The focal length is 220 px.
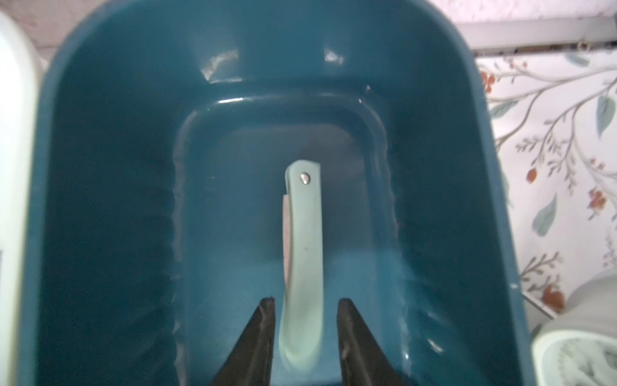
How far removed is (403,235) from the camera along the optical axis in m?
0.13

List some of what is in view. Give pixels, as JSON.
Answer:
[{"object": "mint knife", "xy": [305, 240]}]

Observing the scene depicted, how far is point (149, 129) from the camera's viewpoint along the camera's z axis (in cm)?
11.4

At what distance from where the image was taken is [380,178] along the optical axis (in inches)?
5.55

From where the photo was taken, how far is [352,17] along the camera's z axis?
9.8 cm

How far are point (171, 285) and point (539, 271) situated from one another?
23.6cm

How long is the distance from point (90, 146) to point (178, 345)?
0.353 feet

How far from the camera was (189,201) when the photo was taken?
0.13 meters

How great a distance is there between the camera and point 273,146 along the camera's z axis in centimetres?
14.2

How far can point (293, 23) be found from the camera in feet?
0.33

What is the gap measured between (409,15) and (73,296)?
0.17m

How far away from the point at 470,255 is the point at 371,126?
0.286 feet

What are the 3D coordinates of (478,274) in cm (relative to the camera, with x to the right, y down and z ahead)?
(6.9, 3.2, 8.6)

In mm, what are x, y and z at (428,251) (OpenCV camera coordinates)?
(65, 30, 113)

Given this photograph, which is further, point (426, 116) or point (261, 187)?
point (261, 187)

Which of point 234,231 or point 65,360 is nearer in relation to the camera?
point 65,360

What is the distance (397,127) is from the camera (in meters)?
0.13
